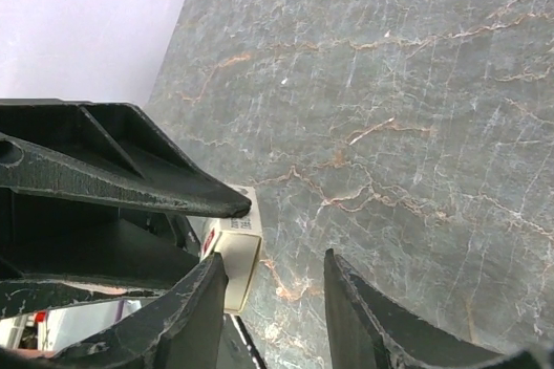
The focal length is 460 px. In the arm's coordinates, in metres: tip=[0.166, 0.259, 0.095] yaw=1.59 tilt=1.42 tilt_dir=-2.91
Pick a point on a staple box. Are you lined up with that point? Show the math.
Staple box: at (232, 236)
Where the gripper would land if lowered straight down: (436, 299)
Gap right in the picture ~ -0.006 m
Gap up in the picture ~ 0.008 m
Picture right, in the arm's axes = (cos(yaw), sin(yaw)) = (cos(1.59), sin(1.59)) = (-0.019, 1.000)
Picture up, in the arm's axes = (-sin(yaw), cos(yaw)) = (-1.000, -0.019)
Move = gap right * picture right + gap up * picture up = -0.006 * (-0.019, 1.000) + 0.008 * (-1.000, -0.019) = (-0.008, -0.006) m
Goal = tip + move = (0.166, 0.259) + (-0.008, -0.006) = (0.158, 0.253) m
Distance to move = sqrt((-0.008)**2 + (-0.006)**2) = 0.010 m
Lined up (within 0.02 m)? 0.010 < 0.02, so yes
